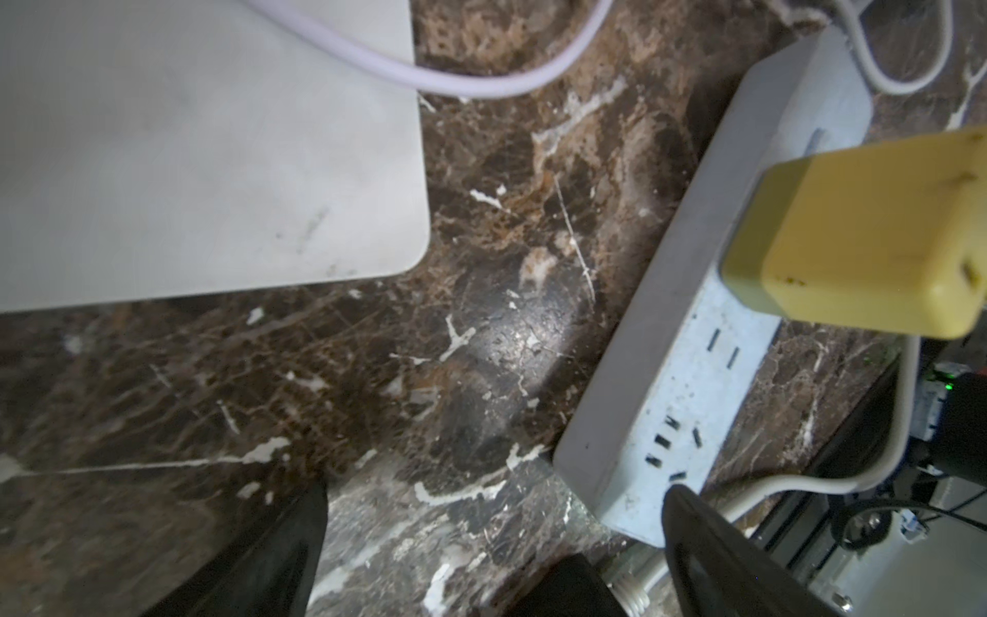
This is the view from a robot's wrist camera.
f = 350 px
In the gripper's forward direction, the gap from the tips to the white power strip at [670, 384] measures 2.4cm.
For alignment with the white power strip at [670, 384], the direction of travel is right.
